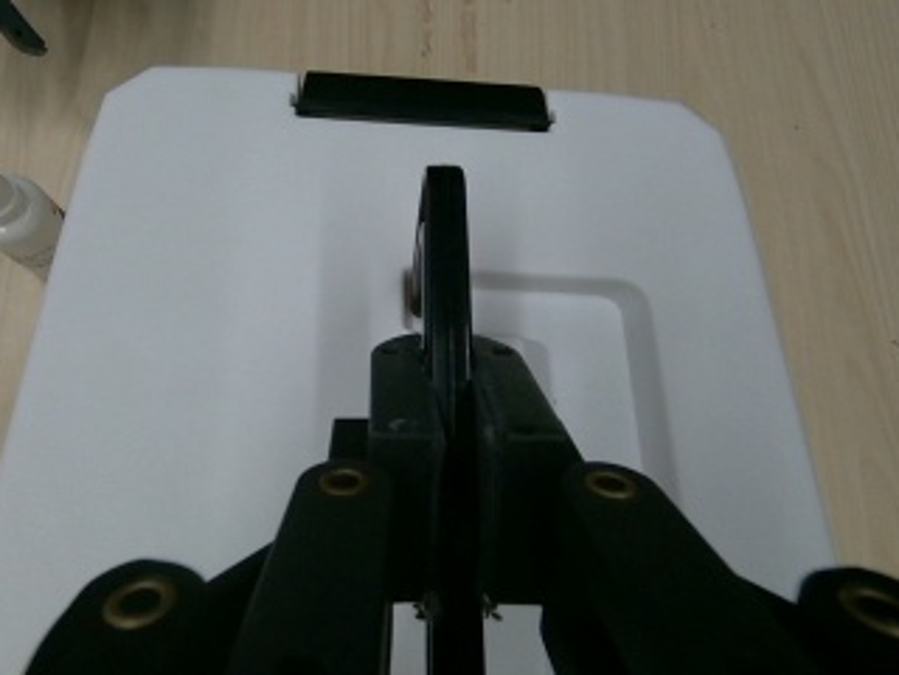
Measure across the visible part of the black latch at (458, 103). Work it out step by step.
True size ≈ 7.2 cm
Edge pixels: (296, 93), (548, 110)
Size in the image = √((548 − 296)² + (110 − 93)²) = 253 px
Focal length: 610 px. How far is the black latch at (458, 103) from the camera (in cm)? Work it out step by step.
Depth = focal length × true size / size in the image = 610 × 7.2 / 253 = 17.4 cm
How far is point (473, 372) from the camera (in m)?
0.10
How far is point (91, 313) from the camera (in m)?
0.15
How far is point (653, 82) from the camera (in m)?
0.34
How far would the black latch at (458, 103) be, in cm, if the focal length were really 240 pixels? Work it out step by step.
Depth = focal length × true size / size in the image = 240 × 7.2 / 253 = 6.8 cm
